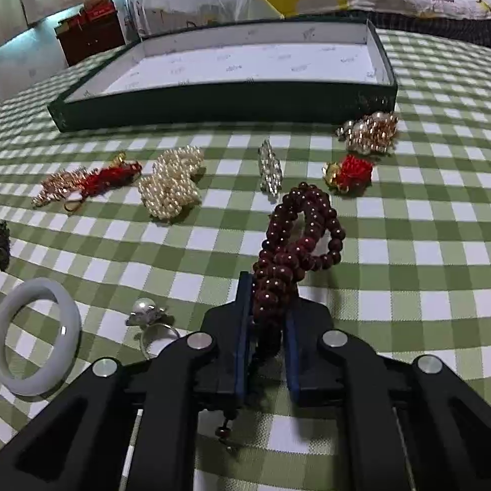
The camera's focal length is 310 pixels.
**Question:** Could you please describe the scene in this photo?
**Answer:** A black two-fingered gripper is holding a looped string of dark red beads above a green and white checked cloth. Several pieces of jewellery and beaded ornaments are spread out on the cloth, including a ring and a pale bangle. A shallow box with a dark green rim and a white interior sits behind them.

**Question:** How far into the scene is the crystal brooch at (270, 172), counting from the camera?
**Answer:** Its depth is about 0.180 m.

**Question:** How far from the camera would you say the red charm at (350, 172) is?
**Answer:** It's 0.164 m away.

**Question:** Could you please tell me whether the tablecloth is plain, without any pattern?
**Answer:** No, it is checked.

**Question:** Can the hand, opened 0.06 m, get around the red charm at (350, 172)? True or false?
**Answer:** true

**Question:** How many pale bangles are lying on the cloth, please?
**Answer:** There is one pale bangle on the cloth.

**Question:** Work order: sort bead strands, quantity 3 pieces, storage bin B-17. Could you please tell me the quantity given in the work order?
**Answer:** The quantity given is 3 pieces.

